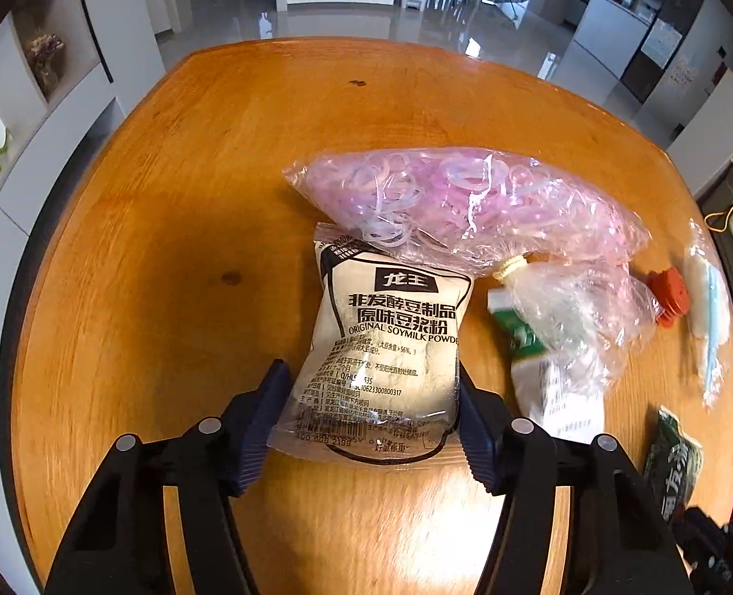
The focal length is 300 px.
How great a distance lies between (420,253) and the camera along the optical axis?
0.12 metres

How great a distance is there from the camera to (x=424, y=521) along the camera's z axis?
0.10 metres

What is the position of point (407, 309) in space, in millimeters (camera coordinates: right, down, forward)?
(15, 4, 109)

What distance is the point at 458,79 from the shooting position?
233 mm

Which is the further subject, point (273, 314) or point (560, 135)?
point (560, 135)

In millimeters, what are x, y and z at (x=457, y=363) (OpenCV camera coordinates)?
(32, 23, 103)

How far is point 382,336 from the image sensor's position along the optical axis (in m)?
0.10

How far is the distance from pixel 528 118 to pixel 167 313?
1.050 feet

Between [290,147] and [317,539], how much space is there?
214mm

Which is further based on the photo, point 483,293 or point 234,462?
point 483,293

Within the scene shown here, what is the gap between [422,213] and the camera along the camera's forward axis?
0.12 m

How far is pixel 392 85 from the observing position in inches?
8.43

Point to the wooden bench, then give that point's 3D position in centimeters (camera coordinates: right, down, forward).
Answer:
(143, 229), at (-13.4, -4.1, 14.5)

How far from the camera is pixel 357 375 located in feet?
0.31

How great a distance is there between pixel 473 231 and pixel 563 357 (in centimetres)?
7.0

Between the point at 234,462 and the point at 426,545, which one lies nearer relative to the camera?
the point at 234,462

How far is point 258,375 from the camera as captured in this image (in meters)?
0.12

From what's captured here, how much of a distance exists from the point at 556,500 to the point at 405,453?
10.0cm
